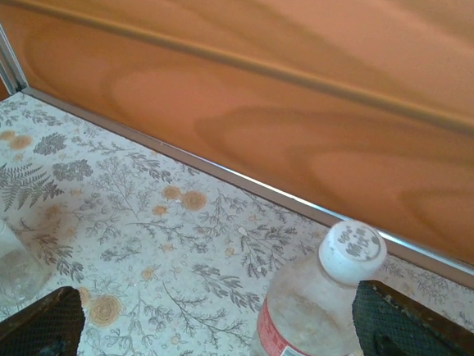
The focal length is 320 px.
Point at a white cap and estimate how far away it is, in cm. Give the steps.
Location: (353, 249)
Endpoints: (334, 278), (369, 226)
Span in pixels = sqrt((369 - 334)**2 + (278 - 226)**2) = 63 px
Physical span ~ 3.3 cm
Distance = focal length * physical span / span in pixels = 320 * 3.3 / 63 = 16.8 cm
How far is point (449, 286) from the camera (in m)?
0.416
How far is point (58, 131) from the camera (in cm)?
61.8
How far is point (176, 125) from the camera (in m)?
0.579
